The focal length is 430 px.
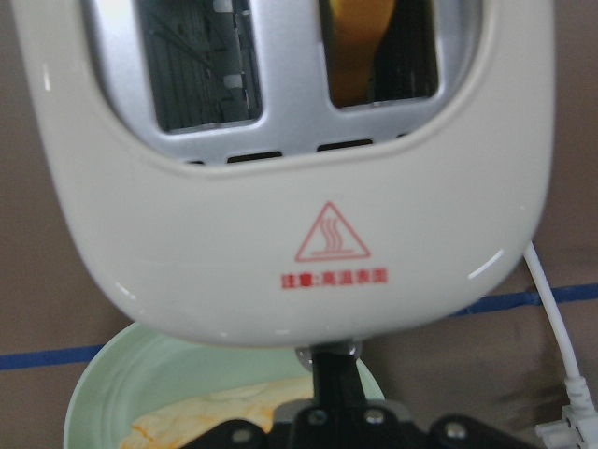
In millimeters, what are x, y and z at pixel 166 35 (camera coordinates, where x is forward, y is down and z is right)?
(132, -57, -41)

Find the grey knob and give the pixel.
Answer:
[305,355]

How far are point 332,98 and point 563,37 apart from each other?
21.2 cm

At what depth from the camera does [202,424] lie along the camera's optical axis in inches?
9.39

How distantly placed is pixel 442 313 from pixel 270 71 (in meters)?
0.072

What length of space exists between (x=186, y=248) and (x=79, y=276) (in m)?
0.200

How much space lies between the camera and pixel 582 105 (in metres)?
0.250

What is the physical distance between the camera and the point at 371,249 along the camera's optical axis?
10.2 cm

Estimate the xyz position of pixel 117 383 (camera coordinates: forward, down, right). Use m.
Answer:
(0.267, 0.098, -0.113)

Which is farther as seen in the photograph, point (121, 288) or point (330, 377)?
point (330, 377)

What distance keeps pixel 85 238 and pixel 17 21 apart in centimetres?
5.3

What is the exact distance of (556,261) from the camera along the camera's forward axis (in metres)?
0.262

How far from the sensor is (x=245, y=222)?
102mm

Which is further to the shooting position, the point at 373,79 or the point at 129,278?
the point at 373,79

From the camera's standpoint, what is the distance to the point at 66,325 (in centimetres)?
27.3

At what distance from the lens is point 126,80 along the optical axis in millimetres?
102

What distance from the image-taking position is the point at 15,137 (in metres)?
0.258
